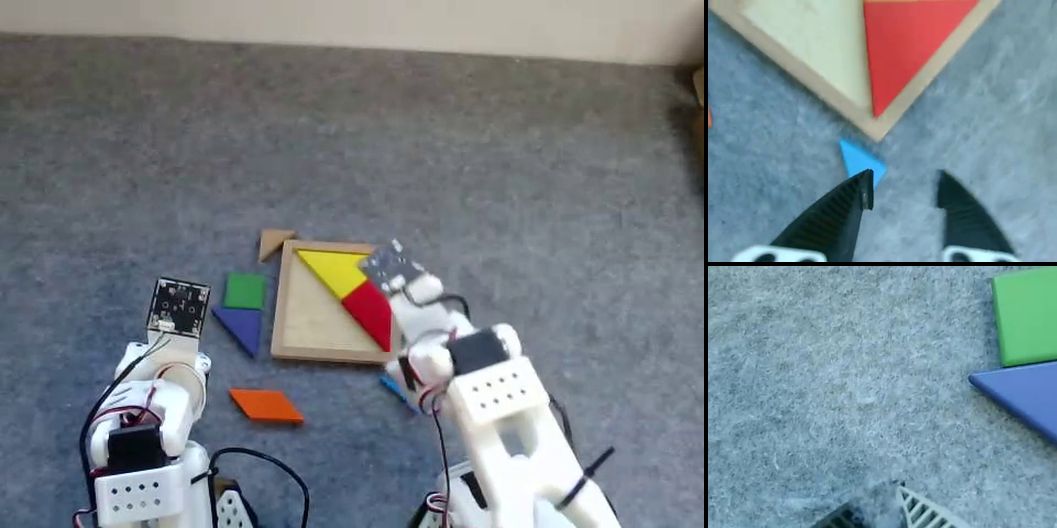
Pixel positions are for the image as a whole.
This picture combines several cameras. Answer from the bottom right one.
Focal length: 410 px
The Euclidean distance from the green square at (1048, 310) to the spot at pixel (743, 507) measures 5.3 in.
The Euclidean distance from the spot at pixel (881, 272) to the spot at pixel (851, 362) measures 1.6 in.
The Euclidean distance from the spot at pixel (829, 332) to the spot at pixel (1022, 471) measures 3.7 in.
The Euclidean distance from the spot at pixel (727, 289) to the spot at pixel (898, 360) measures 3.6 in.
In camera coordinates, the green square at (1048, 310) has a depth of 5.5 in.
